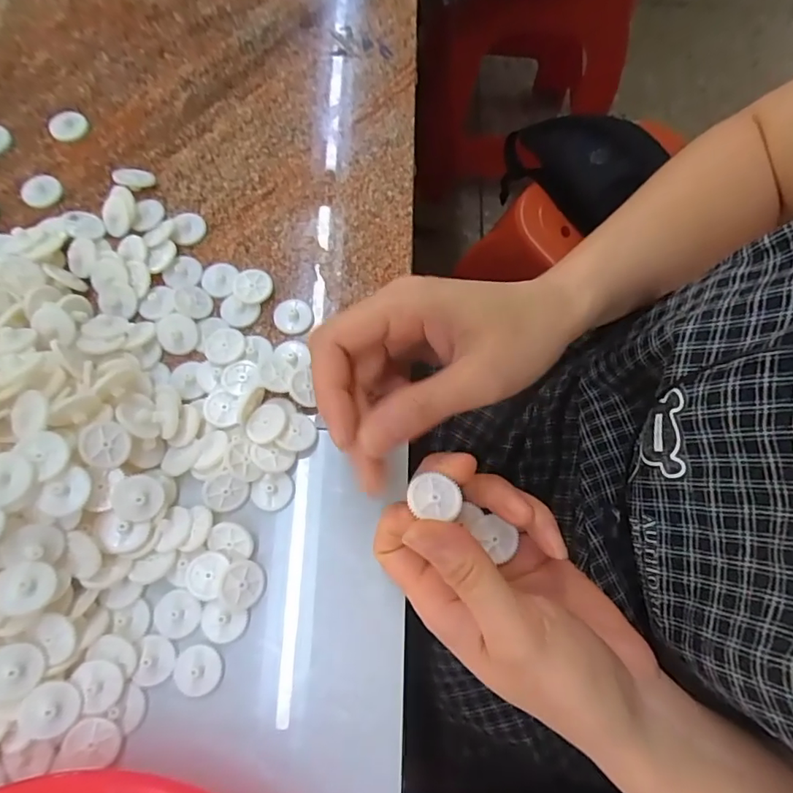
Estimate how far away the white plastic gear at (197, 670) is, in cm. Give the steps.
Edges: (198, 644), (198, 697)
Actual span ≈ 2.4 cm
Apparent span = 697 - 644 = 53 px
Focal length ≈ 500 px
Depth = focal length * actual span / apparent span = 500 * 2.4 / 53 = 22.6 cm
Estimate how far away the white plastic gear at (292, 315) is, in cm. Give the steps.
Edges: (273, 317), (312, 317)
Actual span ≈ 2.3 cm
Apparent span = 312 - 273 = 39 px
Depth = focal length * actual span / apparent span = 500 * 2.3 / 39 = 29.5 cm
